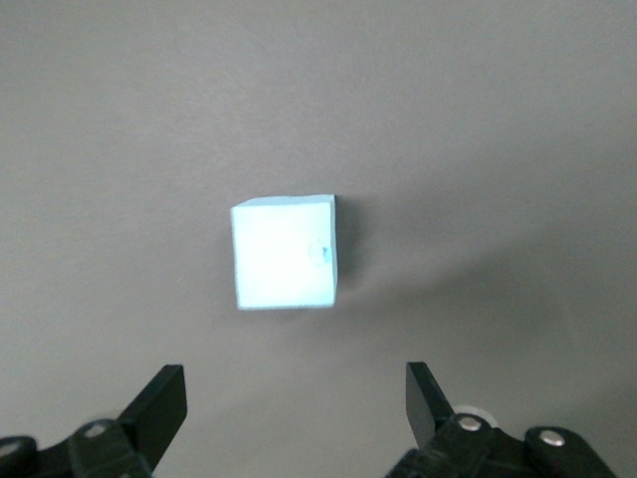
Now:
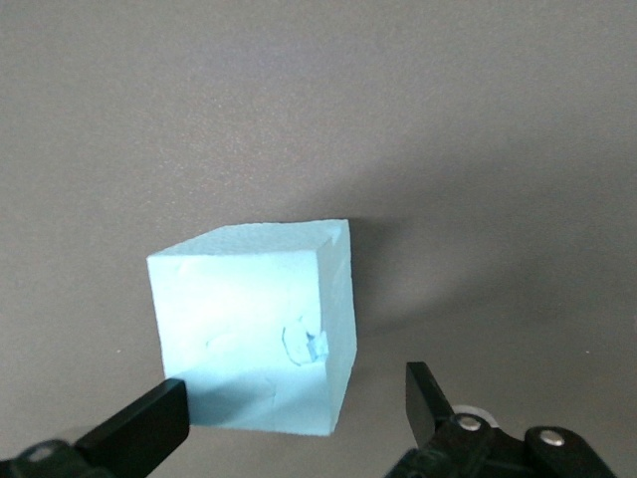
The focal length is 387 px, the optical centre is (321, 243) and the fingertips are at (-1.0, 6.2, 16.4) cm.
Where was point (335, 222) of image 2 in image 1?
[328, 195]
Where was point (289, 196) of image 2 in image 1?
[296, 180]
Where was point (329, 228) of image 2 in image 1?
[327, 197]
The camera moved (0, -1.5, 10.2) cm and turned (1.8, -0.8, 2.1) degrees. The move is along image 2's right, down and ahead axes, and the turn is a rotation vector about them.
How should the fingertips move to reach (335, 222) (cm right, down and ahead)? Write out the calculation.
Same point in image 1: (328, 195)
Lens distortion: small, but the point shifts too little to triangulate reliably
Estimated depth: about 16.4 cm
Right of the camera = (x - centre x) * depth / focal length = (335 - 321) * 16.4 / 387 = 0.6 cm
Down from the camera = (y - centre y) * depth / focal length = (222 - 243) * 16.4 / 387 = -0.9 cm
From the fingertips = (right, down, depth) - fingertips = (0.6, -0.9, 16.4) - (-1.0, 6.2, 16.4) = (1.6, -7.1, 0.0) cm
If I closed now, would that point be between the fingertips? no
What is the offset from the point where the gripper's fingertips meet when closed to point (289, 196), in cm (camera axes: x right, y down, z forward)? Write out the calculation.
Same point in image 1: (296, 180)
Lens distortion: small, but the point shifts too little to triangulate reliably
Estimated depth: about 17.4 cm
Right of the camera = (x - centre x) * depth / focal length = (289 - 321) * 17.4 / 387 = -1.4 cm
Down from the camera = (y - centre y) * depth / focal length = (196 - 243) * 17.4 / 387 = -2.1 cm
From the fingertips = (right, down, depth) - fingertips = (-1.4, -2.1, 17.4) - (-1.0, 6.2, 16.4) = (-0.4, -8.3, 1.0) cm
If I closed now, would that point be between the fingertips? no
